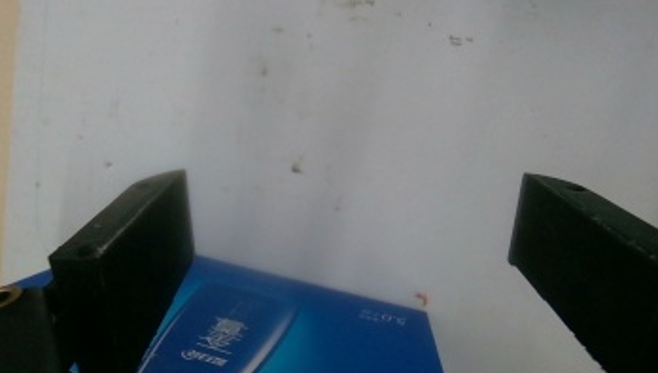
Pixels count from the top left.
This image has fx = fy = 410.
camera range to the surface at <426, 267> = 30.8 cm
point-to-point distance the surface at <500, 197>–the surface at <396, 224> = 7.5 cm
distance between the box at <288, 351> and the surface at <16, 152> = 29.1 cm
